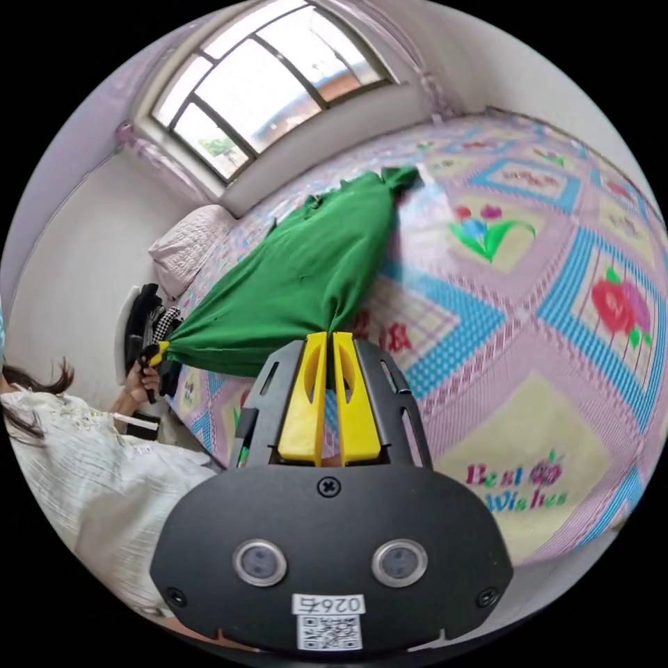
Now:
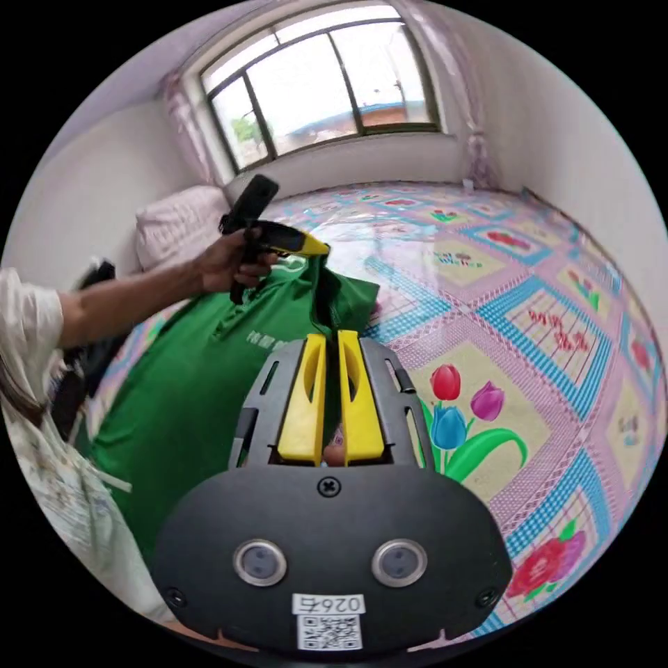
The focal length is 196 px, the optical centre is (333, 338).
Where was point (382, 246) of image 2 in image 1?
hidden
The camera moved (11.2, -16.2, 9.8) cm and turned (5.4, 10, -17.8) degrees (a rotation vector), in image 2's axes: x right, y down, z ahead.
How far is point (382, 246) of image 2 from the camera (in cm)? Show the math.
Match in image 1: hidden, so can't triangulate
Depth ≈ 52.2 cm
